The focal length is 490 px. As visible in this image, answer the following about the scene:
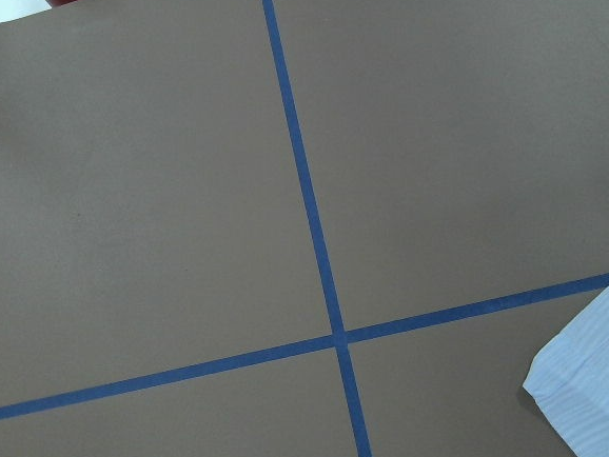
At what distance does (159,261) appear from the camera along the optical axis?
430 mm

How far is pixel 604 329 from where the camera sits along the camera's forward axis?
360mm

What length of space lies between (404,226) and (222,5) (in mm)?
291

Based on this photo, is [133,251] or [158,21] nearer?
[133,251]

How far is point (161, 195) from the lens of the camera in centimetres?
44.8

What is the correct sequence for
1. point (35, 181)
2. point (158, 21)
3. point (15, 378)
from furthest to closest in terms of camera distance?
point (158, 21) → point (35, 181) → point (15, 378)

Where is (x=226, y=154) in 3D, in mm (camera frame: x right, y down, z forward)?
(-71, -68, 450)

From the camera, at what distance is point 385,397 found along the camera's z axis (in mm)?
372

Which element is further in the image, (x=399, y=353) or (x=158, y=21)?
(x=158, y=21)

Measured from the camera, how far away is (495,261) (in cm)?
38.8

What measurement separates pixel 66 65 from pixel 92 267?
0.218m

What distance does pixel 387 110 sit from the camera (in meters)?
0.440

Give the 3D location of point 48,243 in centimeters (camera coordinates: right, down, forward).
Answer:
(-23.3, 1.4, 45.1)

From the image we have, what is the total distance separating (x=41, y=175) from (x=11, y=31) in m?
0.180

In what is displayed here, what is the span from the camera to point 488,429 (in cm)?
35.5

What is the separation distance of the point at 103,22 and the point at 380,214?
13.88 inches

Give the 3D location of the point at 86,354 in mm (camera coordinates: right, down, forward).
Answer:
(-184, 107, 417)

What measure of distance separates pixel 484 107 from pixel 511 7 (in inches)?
4.17

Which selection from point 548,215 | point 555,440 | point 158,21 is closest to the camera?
point 555,440

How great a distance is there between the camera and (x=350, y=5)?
47.6 centimetres

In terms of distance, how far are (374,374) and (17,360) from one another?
0.306m

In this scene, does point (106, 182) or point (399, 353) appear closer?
point (399, 353)

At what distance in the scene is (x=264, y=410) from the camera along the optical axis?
38.2 cm
